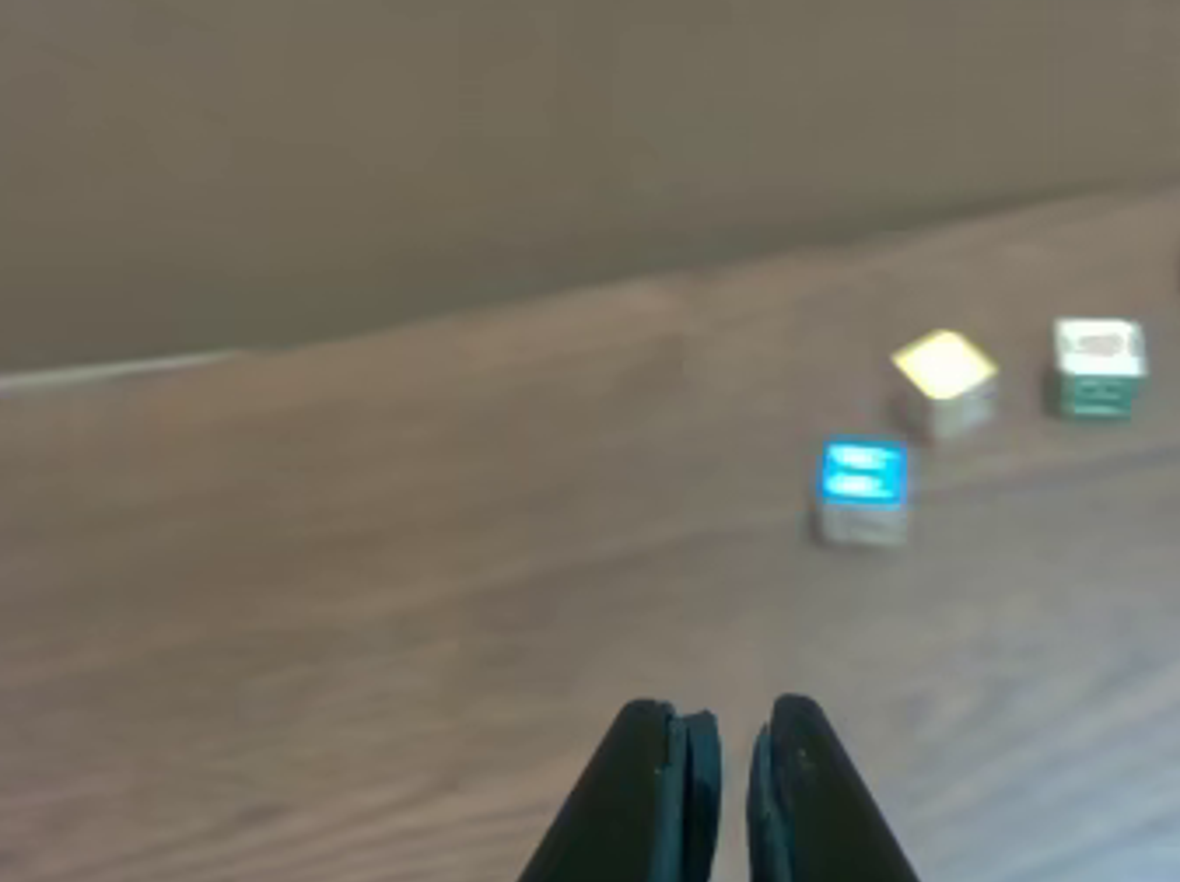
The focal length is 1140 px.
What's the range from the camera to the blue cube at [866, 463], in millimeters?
458
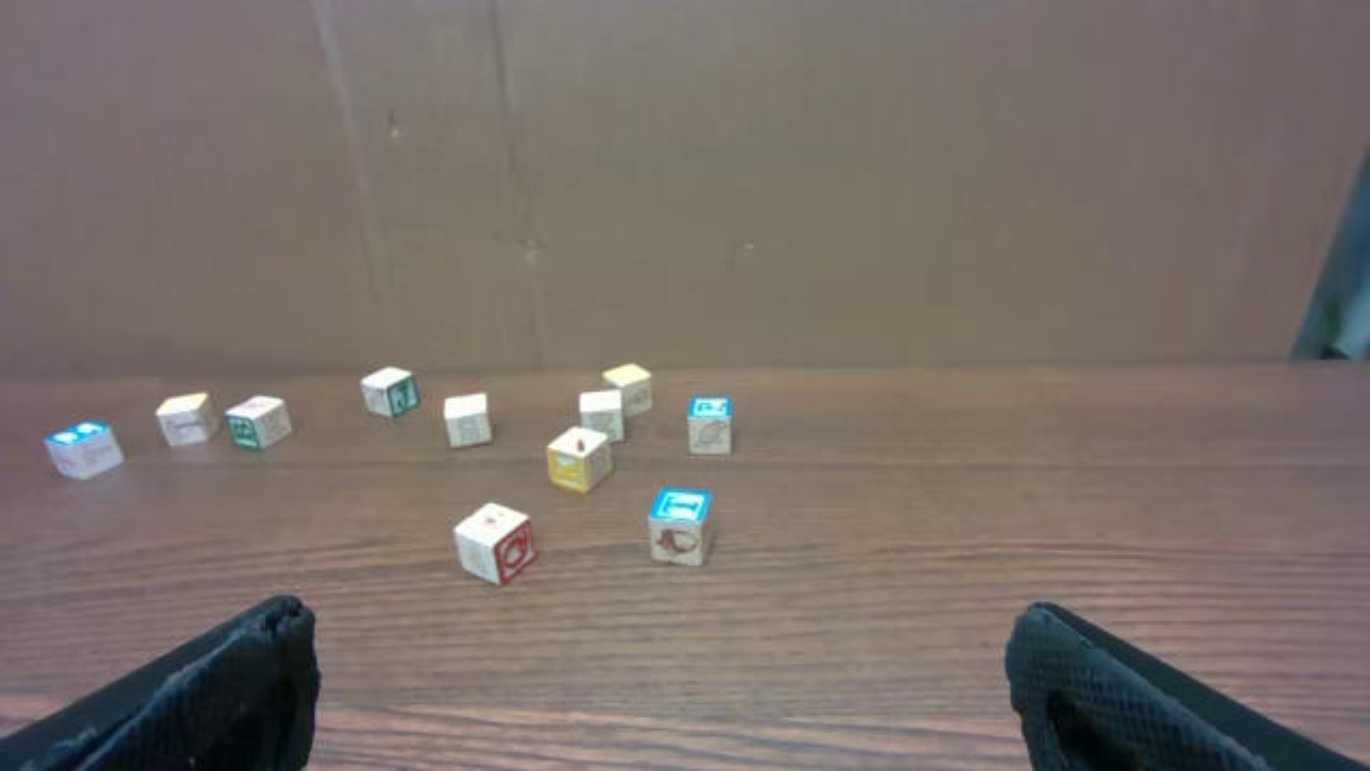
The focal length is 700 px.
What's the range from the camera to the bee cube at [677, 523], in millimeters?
381
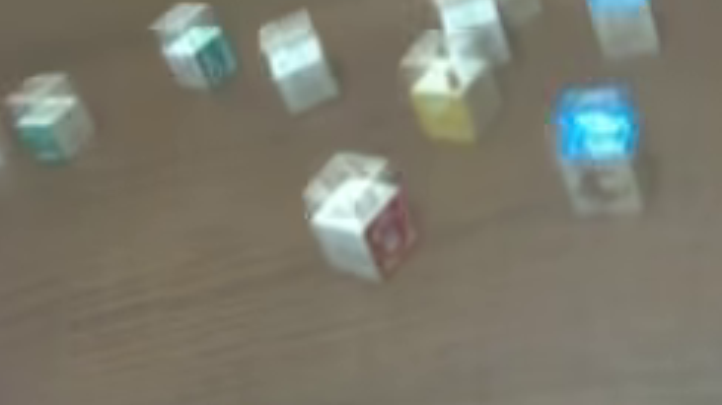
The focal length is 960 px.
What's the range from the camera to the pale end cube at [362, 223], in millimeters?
393
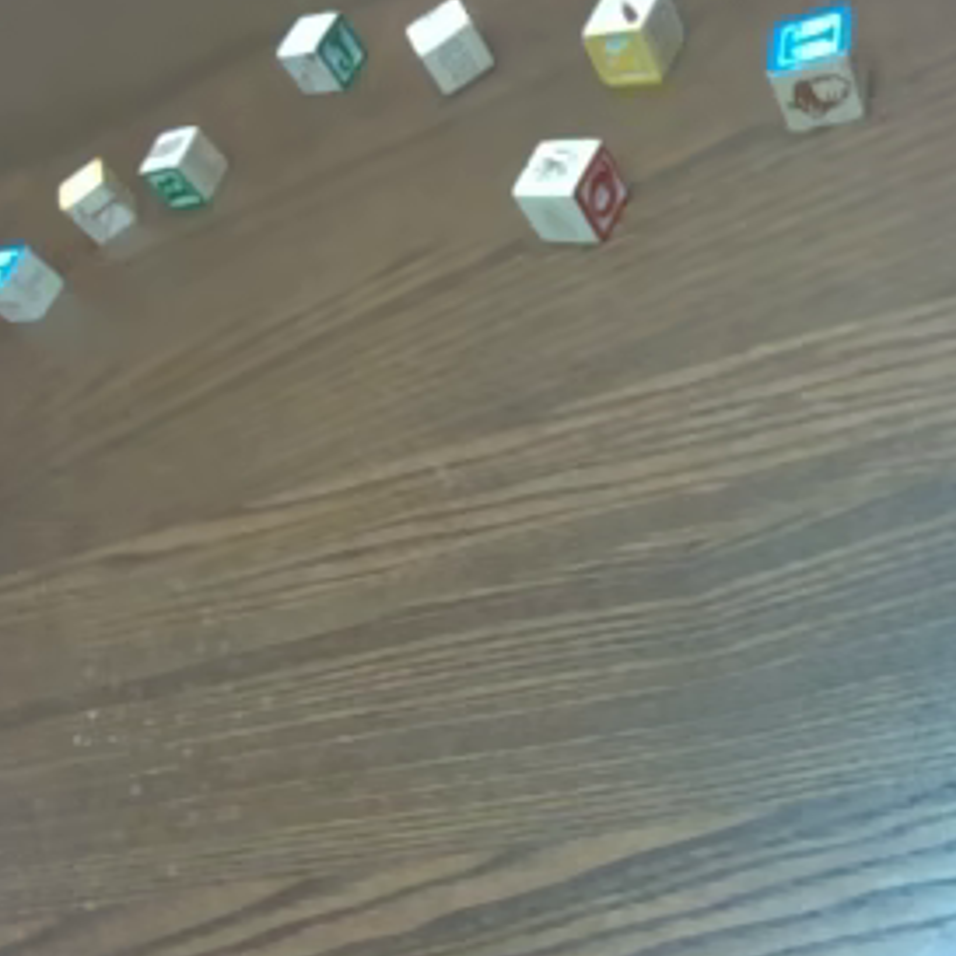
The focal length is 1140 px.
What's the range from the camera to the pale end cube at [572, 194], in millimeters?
439
